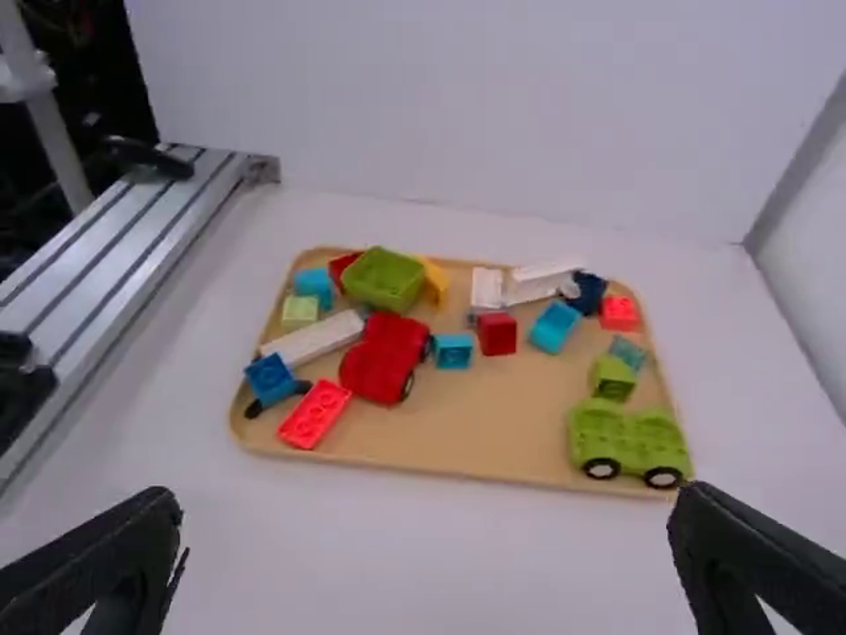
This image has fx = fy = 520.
How far back from the lens is the blue block at 454,349? Measure in cm. Tell me briefly. -> Estimated at 47.1 cm.
How much jaw opening does the blue block at 454,349 require? Measure in cm. Tell me briefly. -> Best guess: 3.5 cm.
Report the point-to-point distance between the green toy car at 612,443 and the blue block at 454,349. Measure in cm. Tell me briefly. -> Close to 15.4 cm.
Please tell me the depth of the green toy car at 612,443 as seen from the camera. Measure in cm. Tell me briefly. -> Somewhere near 40.7 cm.
